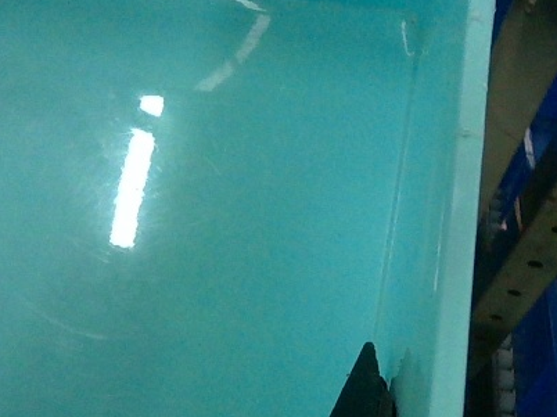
Give me the depth of point x=541, y=399.
A. 60.0cm
B. 98.2cm
A

From the camera's point of view, which is nearer: point x=363, y=358 or point x=283, y=68?
A. point x=363, y=358
B. point x=283, y=68
A

what is distance of point x=336, y=190 to the camera
A. 9.1cm
B. 17.9cm
B

Camera distance of point x=502, y=309?
A. 55.4cm
B. 93.5cm
C. 266.5cm
D. 157.8cm
A

Is point x=387, y=227 less than 40cm out from the lens?
A. No
B. Yes
B

